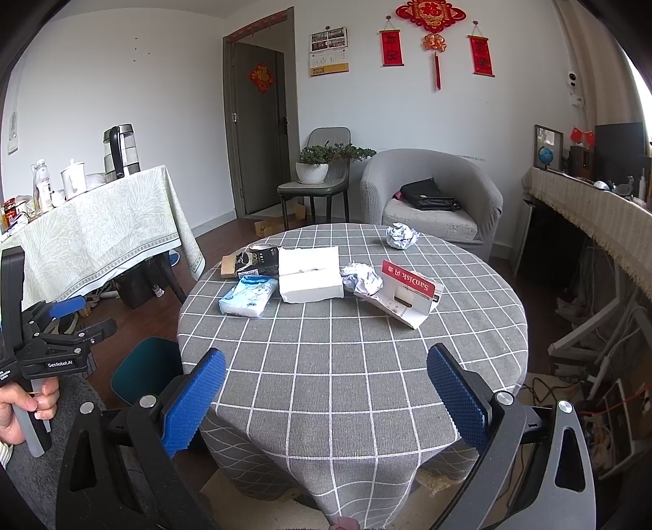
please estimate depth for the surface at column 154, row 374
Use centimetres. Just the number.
59
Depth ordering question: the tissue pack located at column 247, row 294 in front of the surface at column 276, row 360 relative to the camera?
no
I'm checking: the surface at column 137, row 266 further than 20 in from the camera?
yes
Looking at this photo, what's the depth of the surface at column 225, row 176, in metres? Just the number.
2.28
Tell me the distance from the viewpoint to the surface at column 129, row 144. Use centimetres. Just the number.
60
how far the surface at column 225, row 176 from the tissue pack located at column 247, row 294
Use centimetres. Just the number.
242
